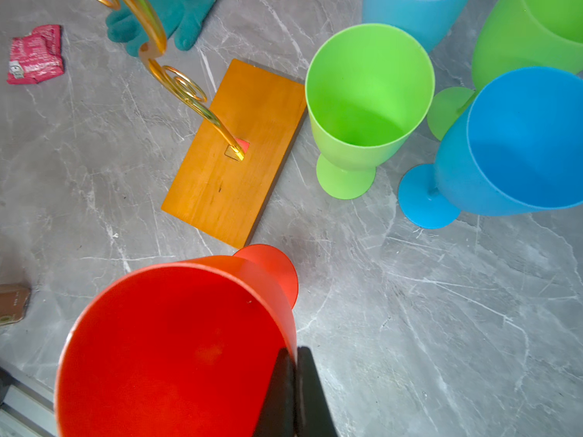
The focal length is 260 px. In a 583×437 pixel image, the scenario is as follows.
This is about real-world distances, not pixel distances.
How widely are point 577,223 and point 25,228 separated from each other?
71.1 cm

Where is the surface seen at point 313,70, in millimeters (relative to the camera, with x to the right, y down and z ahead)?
(16, -97, 179)

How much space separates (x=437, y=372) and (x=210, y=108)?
1.321 ft

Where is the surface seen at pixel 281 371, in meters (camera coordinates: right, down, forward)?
(-0.003, 0.043, 0.080)

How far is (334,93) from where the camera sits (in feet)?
0.73

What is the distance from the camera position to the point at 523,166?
20.9 cm

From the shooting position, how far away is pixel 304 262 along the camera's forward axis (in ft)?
1.06

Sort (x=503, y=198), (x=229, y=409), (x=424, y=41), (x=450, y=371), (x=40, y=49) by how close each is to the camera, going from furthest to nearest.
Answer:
(x=40, y=49), (x=450, y=371), (x=424, y=41), (x=503, y=198), (x=229, y=409)

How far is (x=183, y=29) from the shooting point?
0.36m

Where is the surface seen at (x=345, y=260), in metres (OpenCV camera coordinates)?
(0.065, 0.048, 0.317)

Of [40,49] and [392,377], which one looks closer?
[392,377]

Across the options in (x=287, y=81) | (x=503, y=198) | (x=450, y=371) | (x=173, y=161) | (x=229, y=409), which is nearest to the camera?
(x=229, y=409)

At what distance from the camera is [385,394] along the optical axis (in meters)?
0.29

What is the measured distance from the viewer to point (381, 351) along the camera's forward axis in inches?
11.80

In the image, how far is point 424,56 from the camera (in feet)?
0.54

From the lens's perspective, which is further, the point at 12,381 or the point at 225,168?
the point at 12,381

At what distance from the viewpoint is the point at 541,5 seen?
0.21m

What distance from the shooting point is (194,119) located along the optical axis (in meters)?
0.37

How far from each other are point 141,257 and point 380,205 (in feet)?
1.04

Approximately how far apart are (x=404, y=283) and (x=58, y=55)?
59.4cm

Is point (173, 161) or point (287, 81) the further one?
point (173, 161)

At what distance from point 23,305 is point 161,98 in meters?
0.32
